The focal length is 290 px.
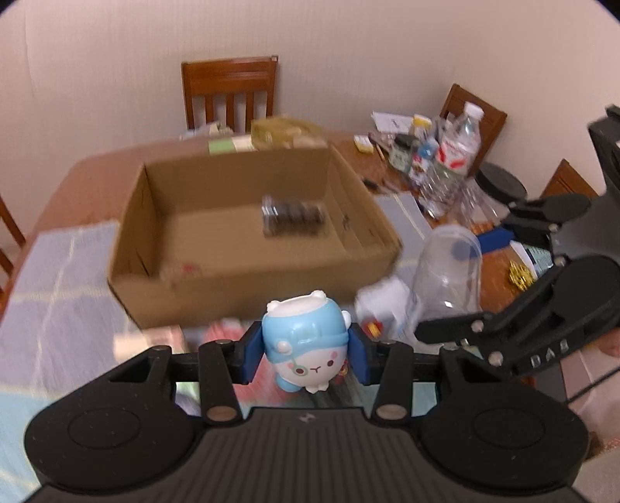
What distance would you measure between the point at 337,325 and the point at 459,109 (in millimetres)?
1448

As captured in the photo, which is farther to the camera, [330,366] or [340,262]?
[340,262]

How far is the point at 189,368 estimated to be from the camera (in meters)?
0.09

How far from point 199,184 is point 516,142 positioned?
120.1cm

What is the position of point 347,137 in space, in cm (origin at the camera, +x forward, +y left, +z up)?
(71.4, -10.7, 32.9)

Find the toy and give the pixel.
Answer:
(305, 345)

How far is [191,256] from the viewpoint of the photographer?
0.38 meters

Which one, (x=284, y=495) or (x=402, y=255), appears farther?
(x=402, y=255)

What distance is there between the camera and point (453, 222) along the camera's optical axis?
1.517 feet

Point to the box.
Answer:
[248, 267]

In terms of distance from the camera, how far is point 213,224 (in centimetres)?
42.7

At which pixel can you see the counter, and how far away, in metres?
(70, 264), 0.344 metres

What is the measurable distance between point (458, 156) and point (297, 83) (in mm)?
937

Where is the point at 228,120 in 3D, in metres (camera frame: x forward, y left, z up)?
(1.086, 0.331, 0.594)

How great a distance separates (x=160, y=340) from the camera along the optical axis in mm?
255

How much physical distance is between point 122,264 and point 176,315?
0.08 metres

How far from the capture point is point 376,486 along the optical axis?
3.8 cm

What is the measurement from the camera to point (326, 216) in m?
0.47

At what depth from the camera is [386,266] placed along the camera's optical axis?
11.99 inches

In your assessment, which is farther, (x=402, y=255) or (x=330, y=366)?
(x=402, y=255)
